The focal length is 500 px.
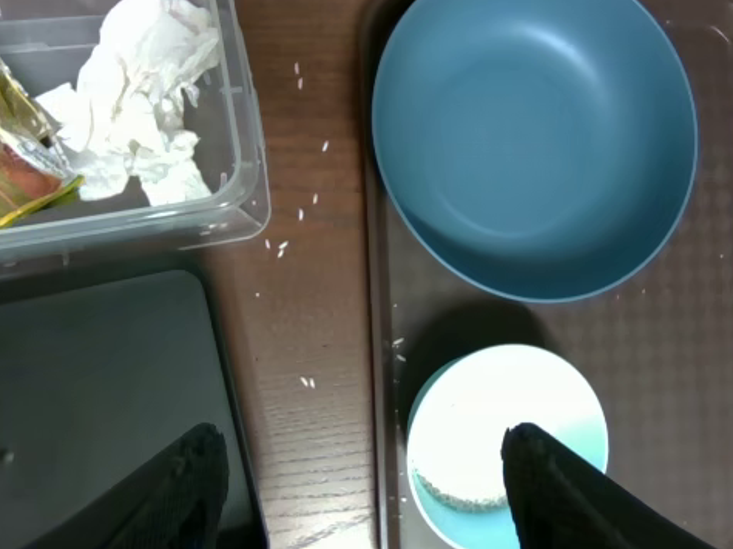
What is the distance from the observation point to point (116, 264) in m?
0.28

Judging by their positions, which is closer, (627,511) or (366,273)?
(627,511)

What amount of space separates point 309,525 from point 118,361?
151 millimetres

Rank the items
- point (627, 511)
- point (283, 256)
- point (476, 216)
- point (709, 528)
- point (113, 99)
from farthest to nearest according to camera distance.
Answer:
point (709, 528) > point (476, 216) > point (283, 256) > point (113, 99) > point (627, 511)

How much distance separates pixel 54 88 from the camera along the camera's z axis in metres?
0.28

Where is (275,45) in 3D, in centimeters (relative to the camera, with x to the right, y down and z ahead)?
(-5.7, -14.3, 31.0)

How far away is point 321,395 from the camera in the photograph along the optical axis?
31.0 centimetres

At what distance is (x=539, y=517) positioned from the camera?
8.0 centimetres

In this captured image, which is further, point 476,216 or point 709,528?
point 709,528

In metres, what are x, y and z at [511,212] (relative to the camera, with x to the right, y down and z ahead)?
(0.096, -0.041, 0.333)

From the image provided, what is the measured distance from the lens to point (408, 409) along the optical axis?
1.038 ft

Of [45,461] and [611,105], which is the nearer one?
[45,461]

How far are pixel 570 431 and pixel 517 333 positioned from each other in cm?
6.8

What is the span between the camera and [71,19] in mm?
280

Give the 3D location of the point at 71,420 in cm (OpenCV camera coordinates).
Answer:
(-16.7, 8.3, 28.1)

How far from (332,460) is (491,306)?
14.0 centimetres

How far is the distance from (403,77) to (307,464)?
0.25 metres

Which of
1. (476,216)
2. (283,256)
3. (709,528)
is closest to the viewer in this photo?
(283,256)

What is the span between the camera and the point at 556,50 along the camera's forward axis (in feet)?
1.10

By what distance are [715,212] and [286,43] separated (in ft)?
1.05

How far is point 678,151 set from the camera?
31.0cm

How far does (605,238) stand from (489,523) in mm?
195

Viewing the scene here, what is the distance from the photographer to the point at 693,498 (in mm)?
351
